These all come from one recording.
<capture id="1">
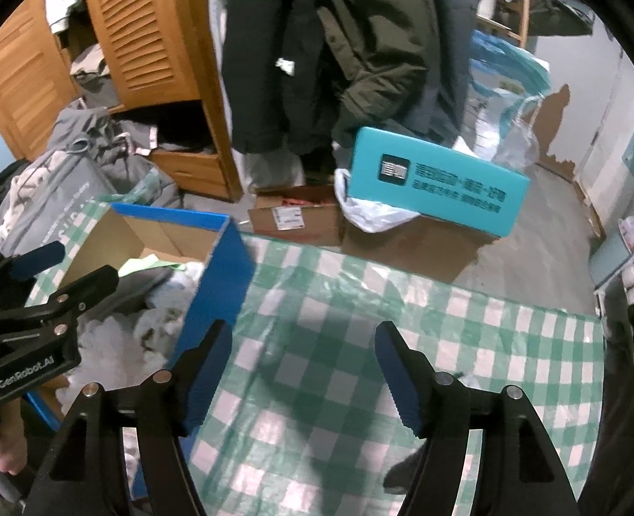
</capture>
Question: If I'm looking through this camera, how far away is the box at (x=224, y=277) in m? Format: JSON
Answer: {"estimate_m": 0.263}

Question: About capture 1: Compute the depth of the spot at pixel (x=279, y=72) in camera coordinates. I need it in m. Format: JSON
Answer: {"estimate_m": 0.424}

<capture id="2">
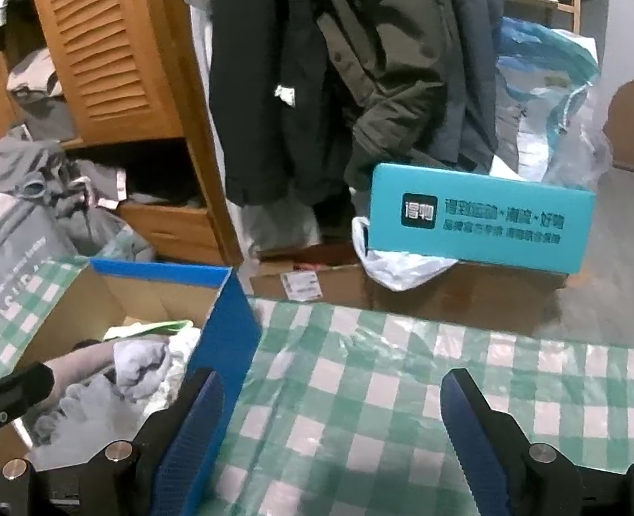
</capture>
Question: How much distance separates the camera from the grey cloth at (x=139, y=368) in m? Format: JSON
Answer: {"estimate_m": 0.322}

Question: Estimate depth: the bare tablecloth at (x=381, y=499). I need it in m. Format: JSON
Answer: {"estimate_m": 0.296}

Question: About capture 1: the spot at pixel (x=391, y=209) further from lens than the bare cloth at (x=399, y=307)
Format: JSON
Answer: {"estimate": true}

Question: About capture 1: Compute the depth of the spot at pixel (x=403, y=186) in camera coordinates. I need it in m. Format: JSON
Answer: {"estimate_m": 0.442}

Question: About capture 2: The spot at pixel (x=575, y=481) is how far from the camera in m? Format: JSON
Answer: {"estimate_m": 0.057}

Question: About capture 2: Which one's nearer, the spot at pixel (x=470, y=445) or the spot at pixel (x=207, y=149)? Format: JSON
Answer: {"estimate": "spot at pixel (x=470, y=445)"}

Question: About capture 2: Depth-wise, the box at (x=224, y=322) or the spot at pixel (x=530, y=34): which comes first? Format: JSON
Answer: {"estimate": "box at (x=224, y=322)"}

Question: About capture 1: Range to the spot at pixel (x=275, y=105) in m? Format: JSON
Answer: {"estimate_m": 0.473}

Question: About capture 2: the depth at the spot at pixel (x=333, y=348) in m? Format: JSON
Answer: {"estimate_m": 0.409}

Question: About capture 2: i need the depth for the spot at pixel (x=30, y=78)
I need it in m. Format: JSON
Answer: {"estimate_m": 0.839}

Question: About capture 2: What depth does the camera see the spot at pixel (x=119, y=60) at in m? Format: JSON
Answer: {"estimate_m": 0.692}

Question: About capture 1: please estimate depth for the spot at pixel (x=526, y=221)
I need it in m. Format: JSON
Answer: {"estimate_m": 0.881}

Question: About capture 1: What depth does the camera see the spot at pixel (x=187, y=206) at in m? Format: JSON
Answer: {"estimate_m": 0.950}

